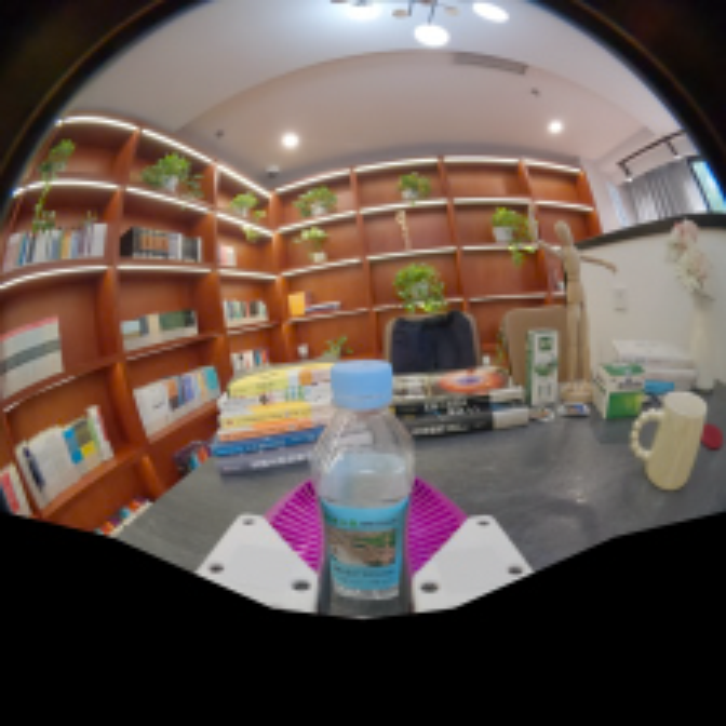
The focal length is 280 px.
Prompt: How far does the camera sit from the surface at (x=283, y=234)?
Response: The depth is 243.7 cm.

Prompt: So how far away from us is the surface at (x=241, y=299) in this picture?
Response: Maybe 223.4 cm.

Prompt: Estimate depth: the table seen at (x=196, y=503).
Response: Looks like 26.6 cm.

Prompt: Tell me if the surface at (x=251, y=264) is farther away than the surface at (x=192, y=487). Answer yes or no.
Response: Yes

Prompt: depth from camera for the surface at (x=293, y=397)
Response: Looks like 43.3 cm.

